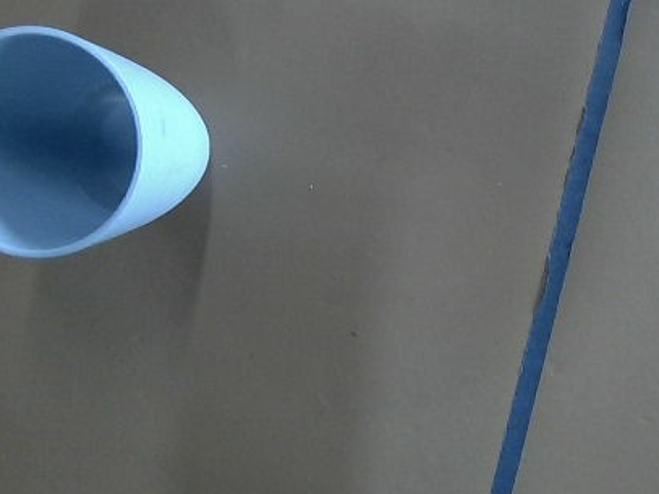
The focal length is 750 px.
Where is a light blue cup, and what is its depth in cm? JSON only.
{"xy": [62, 146], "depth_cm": 33.1}
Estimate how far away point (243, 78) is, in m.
0.357
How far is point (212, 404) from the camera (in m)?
0.365
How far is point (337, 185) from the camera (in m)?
0.357
